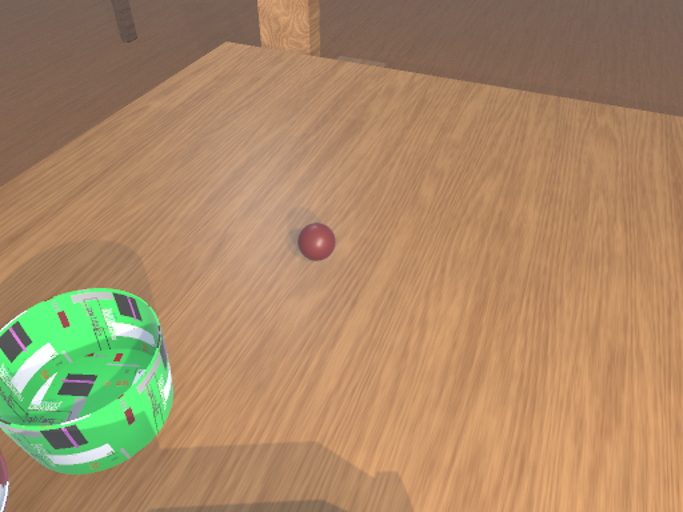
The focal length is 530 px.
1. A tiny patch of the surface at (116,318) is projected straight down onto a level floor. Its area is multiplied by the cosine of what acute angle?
86 degrees
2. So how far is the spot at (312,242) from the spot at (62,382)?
25 cm
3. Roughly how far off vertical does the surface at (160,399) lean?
5 degrees
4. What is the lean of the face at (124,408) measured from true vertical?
2 degrees
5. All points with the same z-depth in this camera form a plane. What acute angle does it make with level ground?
48 degrees
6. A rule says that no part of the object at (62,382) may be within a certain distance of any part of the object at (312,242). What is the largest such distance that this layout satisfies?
17 cm
